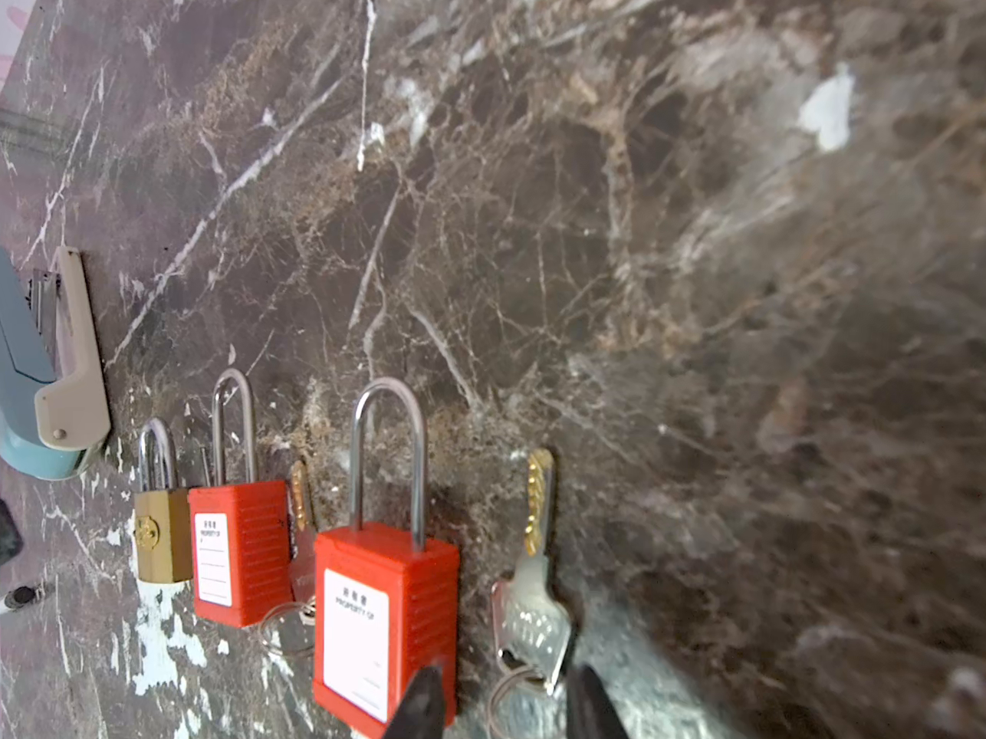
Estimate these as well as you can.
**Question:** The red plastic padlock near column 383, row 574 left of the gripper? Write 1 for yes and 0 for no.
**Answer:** 1

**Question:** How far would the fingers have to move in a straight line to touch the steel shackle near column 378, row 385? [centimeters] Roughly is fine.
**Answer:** 9 centimeters

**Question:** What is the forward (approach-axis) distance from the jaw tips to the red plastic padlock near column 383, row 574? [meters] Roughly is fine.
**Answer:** 0.03 meters

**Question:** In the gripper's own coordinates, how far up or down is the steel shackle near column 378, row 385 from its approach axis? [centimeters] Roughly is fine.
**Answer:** up by 2 centimeters

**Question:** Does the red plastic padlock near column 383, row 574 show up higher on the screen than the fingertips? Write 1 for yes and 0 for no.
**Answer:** 1

